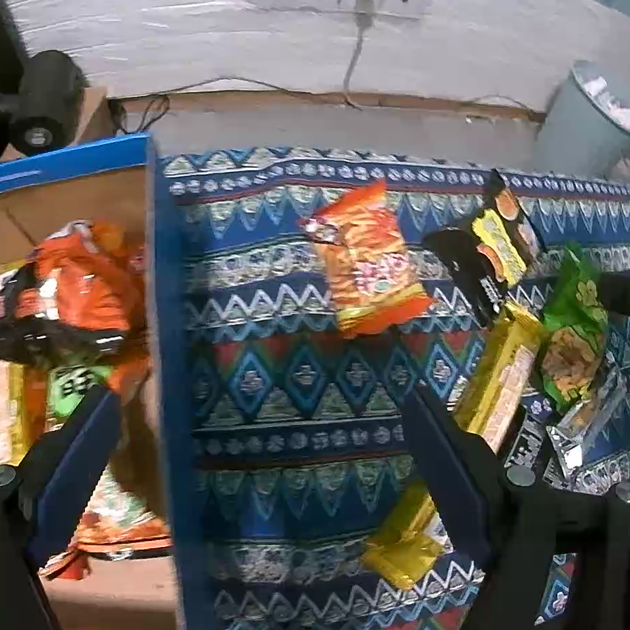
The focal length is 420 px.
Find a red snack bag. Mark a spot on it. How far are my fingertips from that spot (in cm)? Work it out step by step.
Where the fingertips would meet: pixel (259, 385), depth: about 13.1 cm
Red snack bag: pixel (377, 292), depth: about 25.9 cm
Ahead = object depth - fingertip depth = 25.9 - 13.1 = 12.8 cm
Right of the fingertips: about 7.5 cm
Down from the fingertips: about -2.5 cm
Distance = sqrt(ahead^2 + right^2 + down^2) = sqrt(12.8^2 + 7.5^2 + (-2.5)^2) = 15.0 cm
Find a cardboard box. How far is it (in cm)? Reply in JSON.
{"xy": [128, 608], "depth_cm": 20.0}
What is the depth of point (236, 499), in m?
0.237
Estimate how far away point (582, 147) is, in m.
0.681
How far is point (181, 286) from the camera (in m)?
0.284
